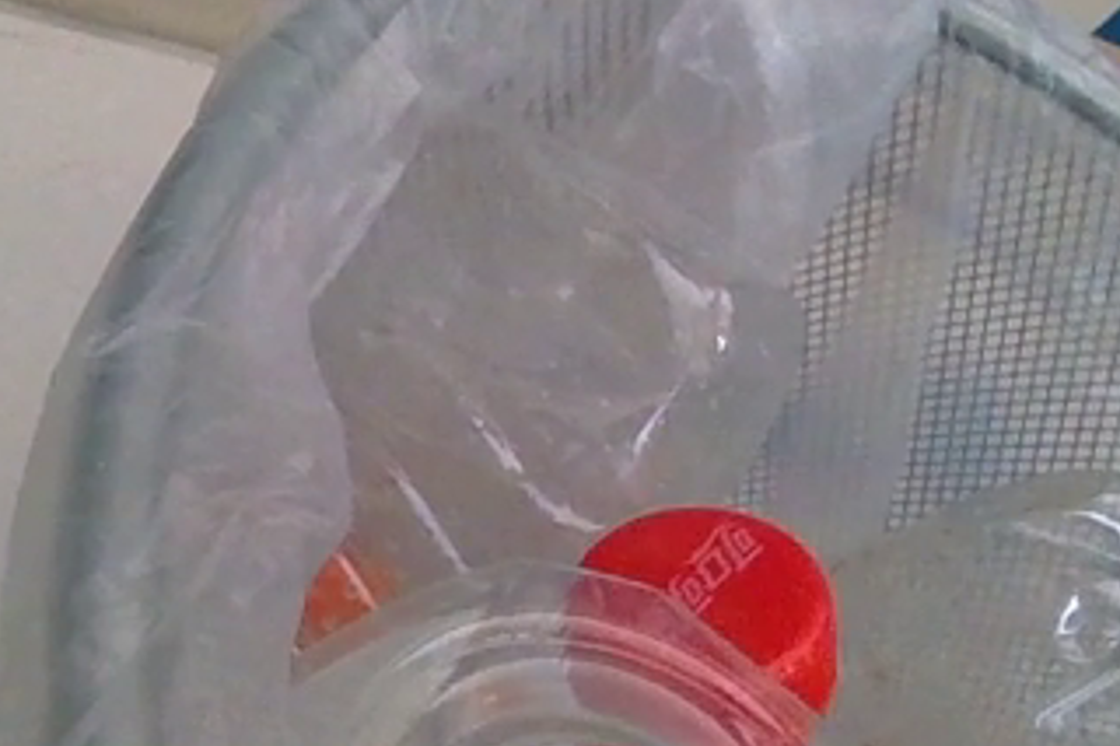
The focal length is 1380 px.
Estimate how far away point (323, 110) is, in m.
0.135
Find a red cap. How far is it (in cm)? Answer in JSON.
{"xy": [705, 593], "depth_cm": 15.3}
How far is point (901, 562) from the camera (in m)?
0.257
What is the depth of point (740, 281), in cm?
21.0
